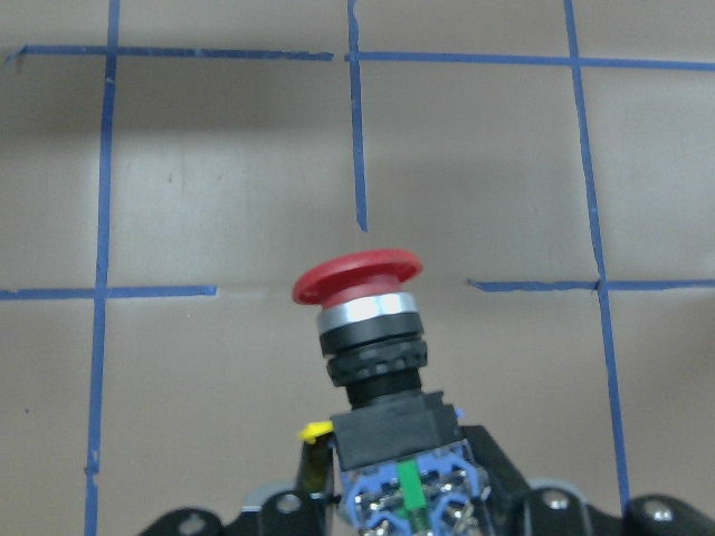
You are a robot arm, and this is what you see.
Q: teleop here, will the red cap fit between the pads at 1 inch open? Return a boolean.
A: True
